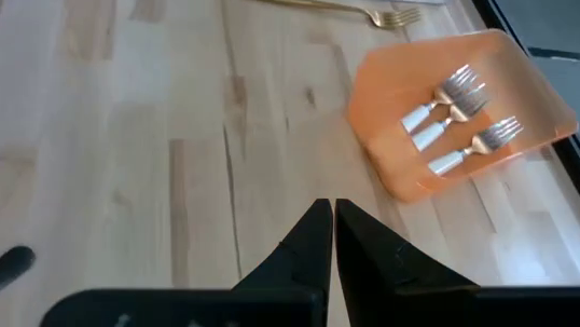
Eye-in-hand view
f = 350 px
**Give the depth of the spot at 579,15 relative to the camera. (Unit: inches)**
Its depth is about 88.3 inches.

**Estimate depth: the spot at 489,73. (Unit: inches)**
It's about 14.2 inches away.

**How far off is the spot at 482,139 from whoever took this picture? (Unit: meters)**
I'd estimate 0.347 meters.

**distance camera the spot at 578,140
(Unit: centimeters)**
I'd estimate 36.2 centimeters.

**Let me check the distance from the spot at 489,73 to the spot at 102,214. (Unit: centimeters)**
Straight line: 38.3 centimeters.

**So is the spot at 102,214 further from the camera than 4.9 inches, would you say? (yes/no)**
yes

